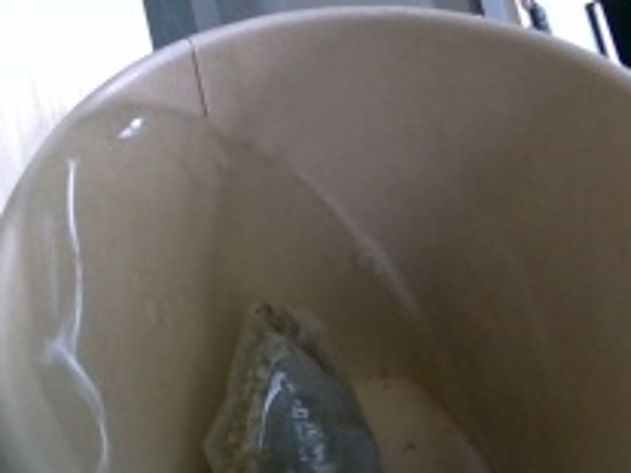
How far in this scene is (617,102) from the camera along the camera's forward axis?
10.9 centimetres

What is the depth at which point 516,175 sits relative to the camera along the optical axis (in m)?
0.126

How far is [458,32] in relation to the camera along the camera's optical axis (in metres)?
0.122

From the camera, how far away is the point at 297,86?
0.126 meters

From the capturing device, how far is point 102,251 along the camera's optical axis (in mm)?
98

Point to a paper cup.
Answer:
(385,312)

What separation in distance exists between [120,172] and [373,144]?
0.053m

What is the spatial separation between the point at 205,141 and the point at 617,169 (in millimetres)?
70

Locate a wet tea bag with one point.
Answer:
(309, 468)

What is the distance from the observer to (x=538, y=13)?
1508 millimetres

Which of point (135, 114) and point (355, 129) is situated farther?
point (355, 129)

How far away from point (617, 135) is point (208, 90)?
0.227 feet

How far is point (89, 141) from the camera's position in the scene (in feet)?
0.338

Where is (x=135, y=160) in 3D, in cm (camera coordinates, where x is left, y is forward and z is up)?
(3.0, 11.0, 1.3)

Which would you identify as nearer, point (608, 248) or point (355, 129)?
point (608, 248)

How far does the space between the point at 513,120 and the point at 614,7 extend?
1.821 metres

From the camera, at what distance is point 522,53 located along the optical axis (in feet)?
0.391

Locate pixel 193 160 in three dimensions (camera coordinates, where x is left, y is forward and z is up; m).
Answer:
(0.022, 0.121, 0.014)
